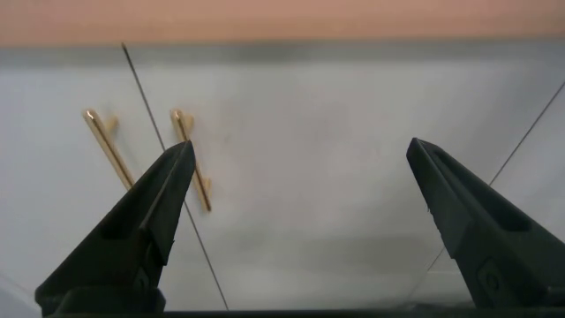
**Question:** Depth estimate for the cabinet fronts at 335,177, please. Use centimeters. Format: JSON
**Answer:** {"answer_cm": 34.5}

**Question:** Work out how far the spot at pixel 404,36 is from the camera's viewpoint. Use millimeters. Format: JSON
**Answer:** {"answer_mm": 214}

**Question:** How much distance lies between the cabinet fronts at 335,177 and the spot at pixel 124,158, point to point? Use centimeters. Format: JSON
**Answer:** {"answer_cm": 24.3}

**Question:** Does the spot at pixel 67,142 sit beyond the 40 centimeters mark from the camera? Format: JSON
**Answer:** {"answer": false}

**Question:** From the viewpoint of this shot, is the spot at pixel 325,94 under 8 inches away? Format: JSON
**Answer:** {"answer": false}

